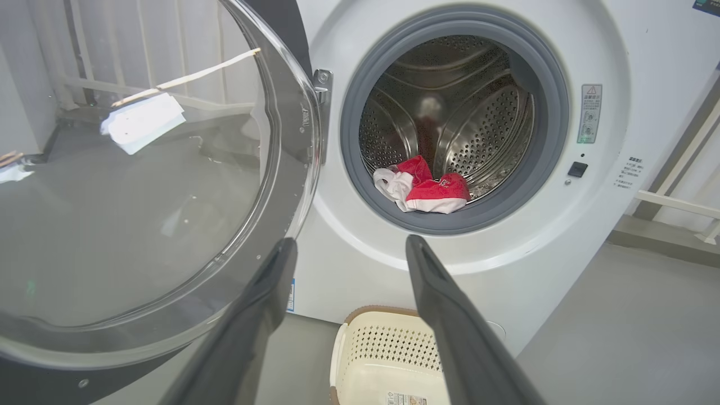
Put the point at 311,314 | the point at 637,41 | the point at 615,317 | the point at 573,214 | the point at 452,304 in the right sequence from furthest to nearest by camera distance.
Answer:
the point at 615,317, the point at 311,314, the point at 573,214, the point at 637,41, the point at 452,304

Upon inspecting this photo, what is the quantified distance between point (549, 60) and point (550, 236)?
27.5 centimetres

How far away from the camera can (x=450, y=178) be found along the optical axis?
57.2 centimetres

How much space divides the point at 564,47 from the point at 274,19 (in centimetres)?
36.5

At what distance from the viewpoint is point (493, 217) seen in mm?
476

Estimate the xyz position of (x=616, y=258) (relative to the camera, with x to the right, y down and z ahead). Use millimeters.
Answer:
(1145, 183, 1185)

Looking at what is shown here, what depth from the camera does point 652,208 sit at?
1.408m

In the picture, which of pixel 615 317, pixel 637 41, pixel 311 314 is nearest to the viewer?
pixel 637 41

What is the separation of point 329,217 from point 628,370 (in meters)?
0.880

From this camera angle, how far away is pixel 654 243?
125.8 cm

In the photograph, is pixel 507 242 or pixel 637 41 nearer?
pixel 637 41

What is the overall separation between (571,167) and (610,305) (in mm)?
805

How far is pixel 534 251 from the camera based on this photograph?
18.68 inches

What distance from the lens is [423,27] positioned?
359 millimetres

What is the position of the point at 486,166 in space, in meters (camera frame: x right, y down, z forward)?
(0.364, -0.147, 0.786)

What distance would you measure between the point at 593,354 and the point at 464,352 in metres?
0.958

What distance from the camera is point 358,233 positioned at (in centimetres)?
53.1

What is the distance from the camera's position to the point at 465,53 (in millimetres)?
652

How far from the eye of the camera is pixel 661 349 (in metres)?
0.757

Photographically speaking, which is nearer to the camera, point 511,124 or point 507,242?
point 507,242

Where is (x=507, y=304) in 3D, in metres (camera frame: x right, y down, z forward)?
(0.293, 0.174, 0.542)

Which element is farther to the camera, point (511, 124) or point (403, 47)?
point (511, 124)

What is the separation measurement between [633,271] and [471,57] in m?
1.178
